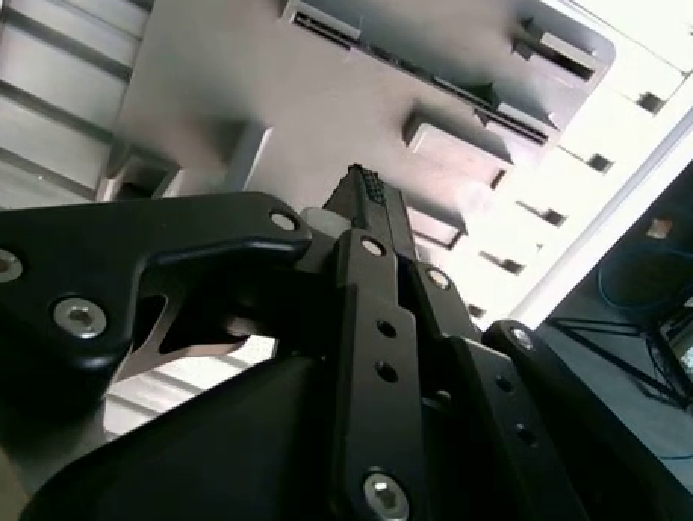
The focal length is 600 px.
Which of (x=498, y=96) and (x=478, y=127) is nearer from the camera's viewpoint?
(x=498, y=96)

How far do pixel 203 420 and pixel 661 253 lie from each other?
138.9 cm

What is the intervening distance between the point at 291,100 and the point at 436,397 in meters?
0.236

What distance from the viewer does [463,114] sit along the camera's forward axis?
0.312 meters

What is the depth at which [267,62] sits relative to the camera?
11.75 inches

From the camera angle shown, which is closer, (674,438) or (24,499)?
(24,499)

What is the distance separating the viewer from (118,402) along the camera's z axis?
444 millimetres

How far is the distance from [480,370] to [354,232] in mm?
44

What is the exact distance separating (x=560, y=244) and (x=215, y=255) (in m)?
0.304

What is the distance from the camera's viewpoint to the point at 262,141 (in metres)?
0.315

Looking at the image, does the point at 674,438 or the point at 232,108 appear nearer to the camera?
the point at 232,108

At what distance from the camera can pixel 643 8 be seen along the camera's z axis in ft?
0.950

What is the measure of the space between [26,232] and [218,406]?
0.037 metres

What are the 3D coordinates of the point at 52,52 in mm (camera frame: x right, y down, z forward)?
(-153, -108, 301)

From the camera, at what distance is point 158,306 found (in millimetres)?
98

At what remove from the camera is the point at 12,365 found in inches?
2.78

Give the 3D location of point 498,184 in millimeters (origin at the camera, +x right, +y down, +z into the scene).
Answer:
(81, -41, 322)

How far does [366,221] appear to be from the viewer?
0.474 ft

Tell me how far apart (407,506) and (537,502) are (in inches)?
0.73

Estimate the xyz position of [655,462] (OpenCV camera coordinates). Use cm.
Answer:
(5.1, 3.3, 10.1)

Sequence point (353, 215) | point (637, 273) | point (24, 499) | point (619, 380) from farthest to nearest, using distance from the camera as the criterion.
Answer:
point (619, 380)
point (637, 273)
point (353, 215)
point (24, 499)

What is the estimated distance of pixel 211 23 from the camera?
28.8 centimetres

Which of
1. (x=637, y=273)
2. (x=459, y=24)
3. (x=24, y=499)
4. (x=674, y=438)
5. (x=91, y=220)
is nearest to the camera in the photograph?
(x=24, y=499)
